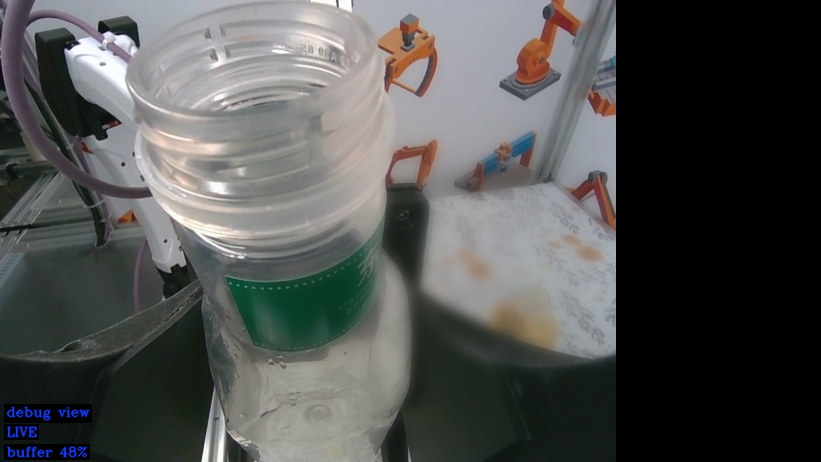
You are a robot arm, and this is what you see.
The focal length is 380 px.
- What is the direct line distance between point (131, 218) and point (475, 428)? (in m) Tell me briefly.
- Straight-line distance, point (131, 218) to point (475, 428): 0.923 metres.
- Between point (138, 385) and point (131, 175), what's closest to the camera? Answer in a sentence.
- Of the two, point (138, 385) and point (131, 175), the one nearest the camera is point (138, 385).
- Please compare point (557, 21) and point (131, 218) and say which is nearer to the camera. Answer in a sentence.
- Point (557, 21) and point (131, 218) differ in depth, and the closer of them is point (557, 21).
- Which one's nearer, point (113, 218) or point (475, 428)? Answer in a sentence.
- Of point (113, 218) and point (475, 428), the shallower in depth is point (475, 428).
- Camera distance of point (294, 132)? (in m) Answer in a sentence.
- Point (294, 132) is at a depth of 0.067 metres.
